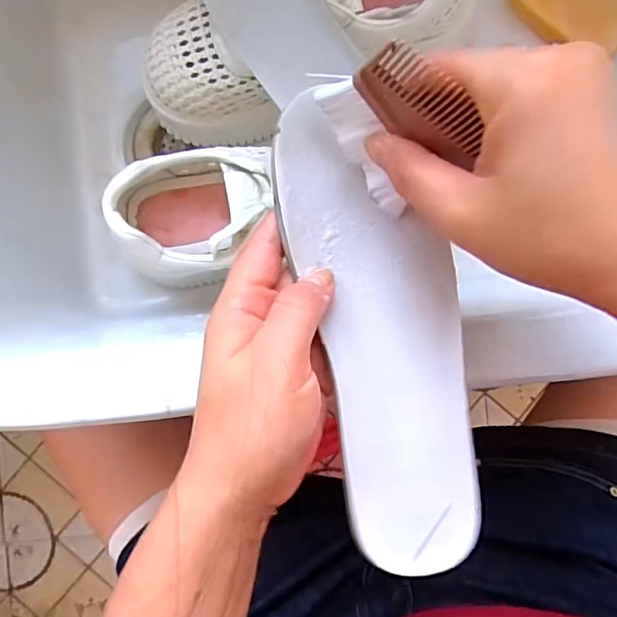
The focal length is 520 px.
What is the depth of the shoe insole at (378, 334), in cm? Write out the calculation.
Edge pixels: (317, 88), (430, 574)
Physical span ≈ 23.1 cm
Apparent span = √((430 - 317)² + (574 - 88)²) = 499 px
Depth = focal length × physical span / apparent span = 520 × 23.1 / 499 = 24.1 cm
